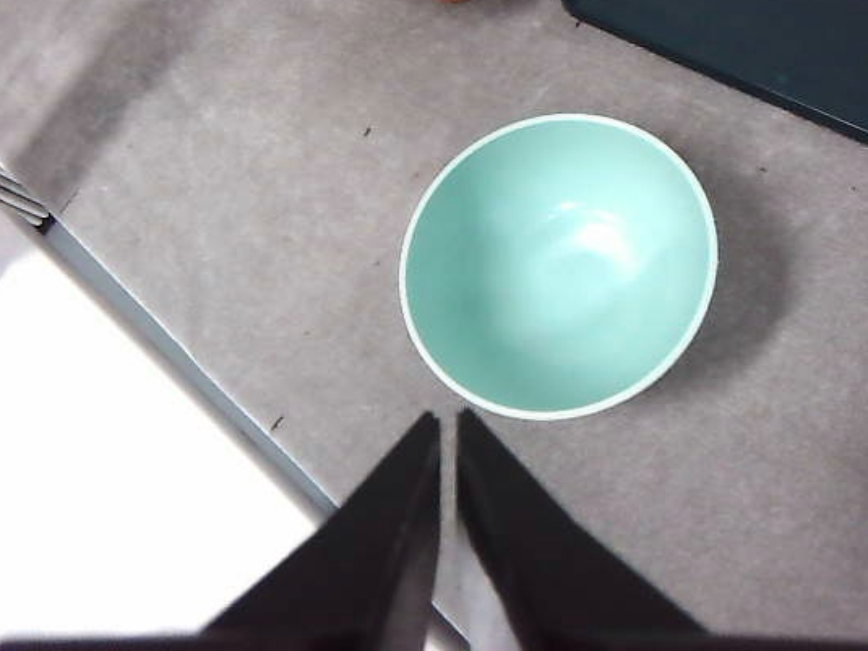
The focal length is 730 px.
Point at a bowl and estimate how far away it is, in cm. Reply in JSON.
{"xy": [558, 265], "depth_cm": 32.7}
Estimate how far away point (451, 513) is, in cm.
31.3
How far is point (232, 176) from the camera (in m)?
0.422
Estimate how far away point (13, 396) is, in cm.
43.2
